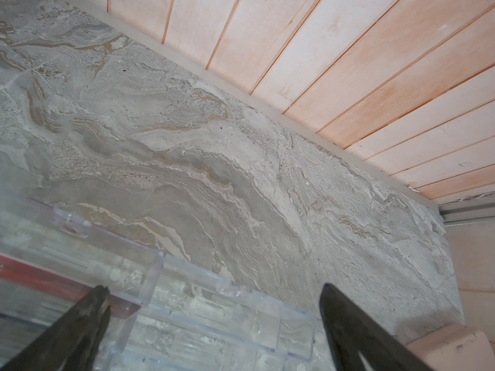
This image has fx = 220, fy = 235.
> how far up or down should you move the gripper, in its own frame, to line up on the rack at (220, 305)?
4.4 inches down
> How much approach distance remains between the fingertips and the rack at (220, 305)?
Around 2.8 inches
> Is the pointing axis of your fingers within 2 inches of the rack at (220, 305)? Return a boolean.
False
